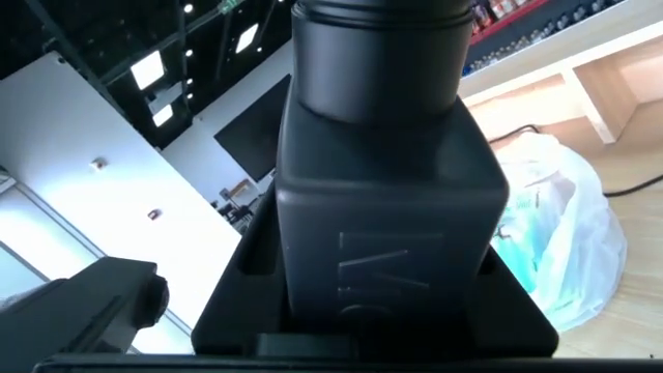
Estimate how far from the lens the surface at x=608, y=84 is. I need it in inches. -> 21.0 in
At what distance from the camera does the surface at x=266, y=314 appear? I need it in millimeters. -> 69 mm
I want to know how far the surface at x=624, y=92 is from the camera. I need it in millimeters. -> 547 mm
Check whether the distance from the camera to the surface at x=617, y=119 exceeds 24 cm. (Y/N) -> Y
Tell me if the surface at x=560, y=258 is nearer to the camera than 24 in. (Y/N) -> Y
